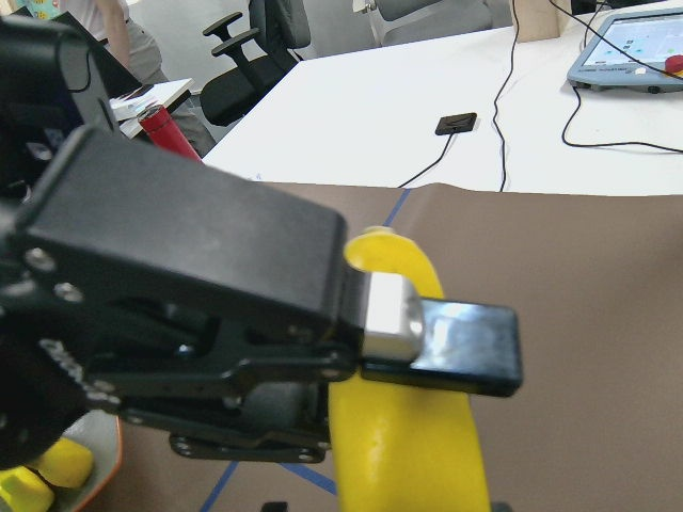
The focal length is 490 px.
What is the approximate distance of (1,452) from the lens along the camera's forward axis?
0.453ft

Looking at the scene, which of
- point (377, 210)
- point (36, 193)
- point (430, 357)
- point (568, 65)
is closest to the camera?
point (36, 193)

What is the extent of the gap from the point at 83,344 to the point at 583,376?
1.356 ft

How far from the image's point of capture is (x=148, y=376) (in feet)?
0.415

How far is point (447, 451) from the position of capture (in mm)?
135

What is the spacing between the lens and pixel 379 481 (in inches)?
5.08

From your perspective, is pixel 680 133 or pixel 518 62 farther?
pixel 518 62

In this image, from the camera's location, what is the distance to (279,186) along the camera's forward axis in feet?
2.898

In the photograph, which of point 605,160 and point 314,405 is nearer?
point 314,405

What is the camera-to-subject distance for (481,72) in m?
1.073

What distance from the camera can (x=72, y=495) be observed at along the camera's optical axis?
0.510 meters

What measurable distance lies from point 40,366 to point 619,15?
1132mm

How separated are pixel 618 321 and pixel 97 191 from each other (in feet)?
1.513

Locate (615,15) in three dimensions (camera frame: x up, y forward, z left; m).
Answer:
(0.465, 0.952, -0.532)

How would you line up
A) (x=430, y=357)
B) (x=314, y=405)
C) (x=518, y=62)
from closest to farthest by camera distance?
1. (x=430, y=357)
2. (x=314, y=405)
3. (x=518, y=62)

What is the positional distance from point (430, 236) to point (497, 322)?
1.623 ft

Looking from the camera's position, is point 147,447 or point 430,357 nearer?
point 430,357

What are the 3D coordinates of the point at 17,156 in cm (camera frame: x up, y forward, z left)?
(3.1, 15.6, 10.3)

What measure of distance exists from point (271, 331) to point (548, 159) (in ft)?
2.572

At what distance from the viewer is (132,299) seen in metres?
0.117

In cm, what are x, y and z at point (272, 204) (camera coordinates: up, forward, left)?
(1.2, 11.5, 1.6)

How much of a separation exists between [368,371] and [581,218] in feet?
1.620

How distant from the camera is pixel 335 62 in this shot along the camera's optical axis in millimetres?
1452
